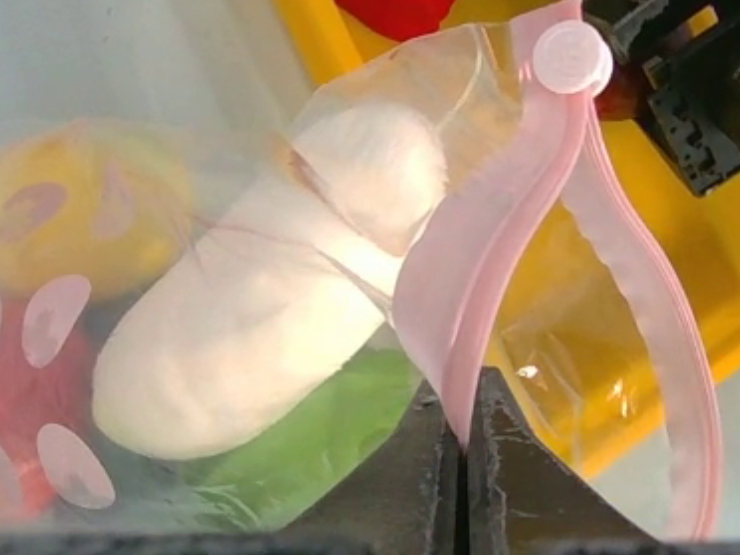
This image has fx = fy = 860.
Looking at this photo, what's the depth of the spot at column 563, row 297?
0.46 m

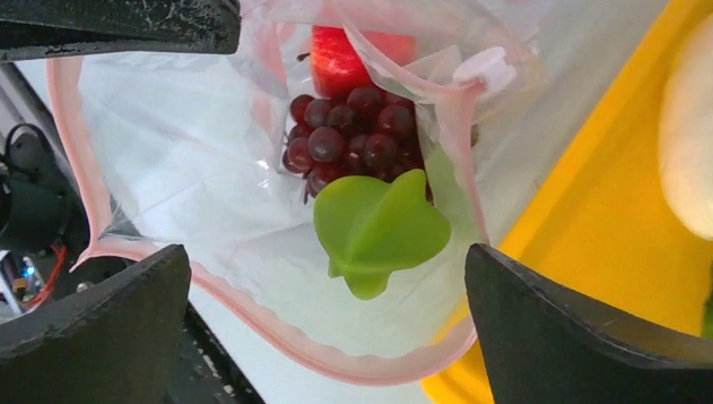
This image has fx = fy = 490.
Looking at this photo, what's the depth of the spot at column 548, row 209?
0.27 m

